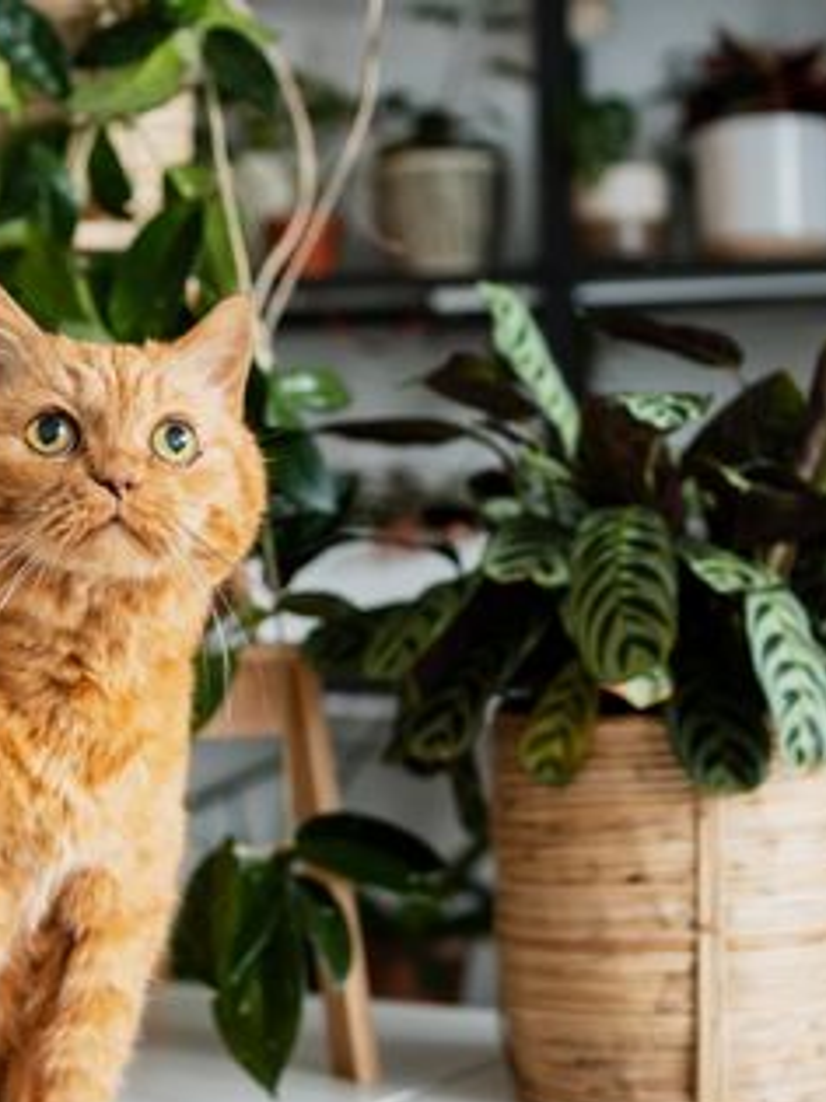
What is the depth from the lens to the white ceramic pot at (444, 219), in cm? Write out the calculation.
Opposite edges: (438, 145), (438, 277)
Actual size across the line of sight: about 18.3 cm
Apparent size = 277 - 145 = 132 px
Focal length: about 2050 px
Depth = focal length * actual size / apparent size = 2050 * 18.3 / 132 = 284.2 cm
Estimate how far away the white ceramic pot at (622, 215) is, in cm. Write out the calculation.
Opposite edges: (627, 159), (627, 259)
Actual size across the line of sight: about 13.6 cm
Apparent size = 259 - 159 = 100 px
Depth = focal length * actual size / apparent size = 2050 * 13.6 / 100 = 278.8 cm
